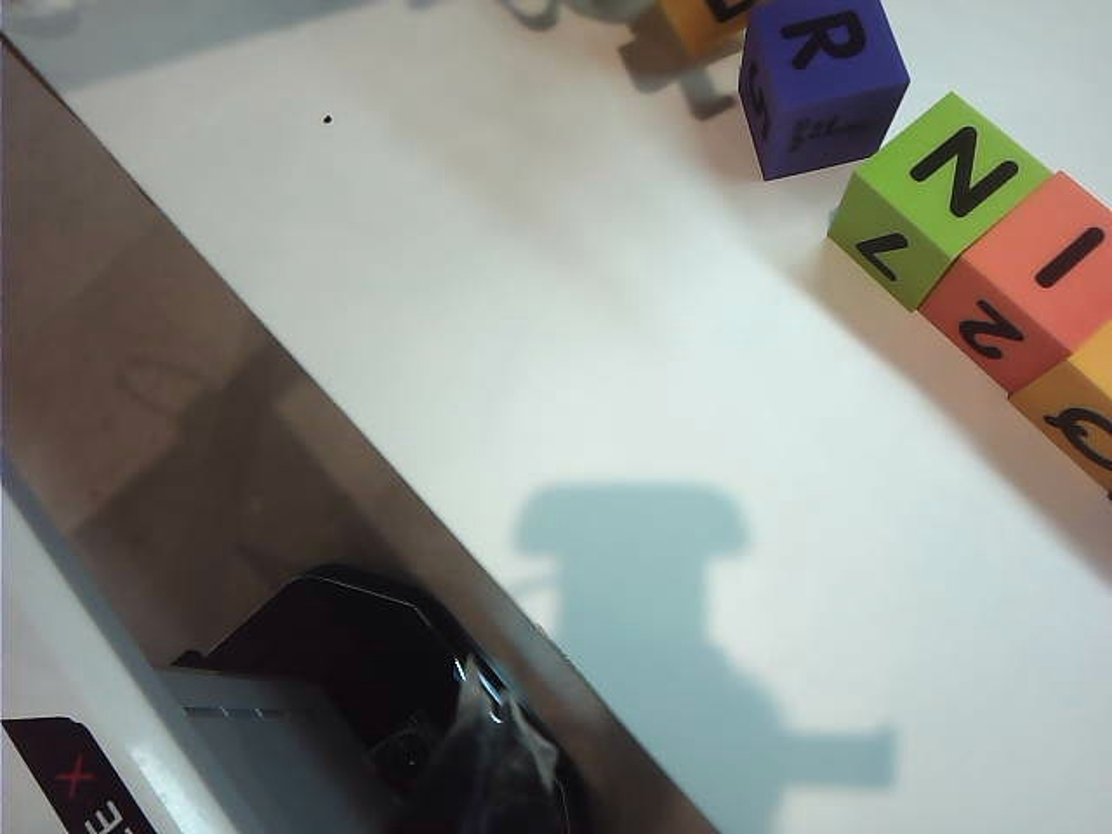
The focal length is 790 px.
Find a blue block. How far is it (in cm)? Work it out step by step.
Pixel: (824, 79)
Opposite edges: (741, 98), (901, 58)
Span in pixels = √((901 − 741)² + (98 − 58)²) = 165 px
True span ≈ 6.9 cm
Distance from the camera = focal length × true span ÷ span in pixels = 790 × 6.9 ÷ 165 = 33.0 cm
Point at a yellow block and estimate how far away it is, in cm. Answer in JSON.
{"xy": [1067, 400], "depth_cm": 28.8}
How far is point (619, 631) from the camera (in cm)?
31.3
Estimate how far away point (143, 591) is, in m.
1.087
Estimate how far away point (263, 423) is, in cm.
112.8
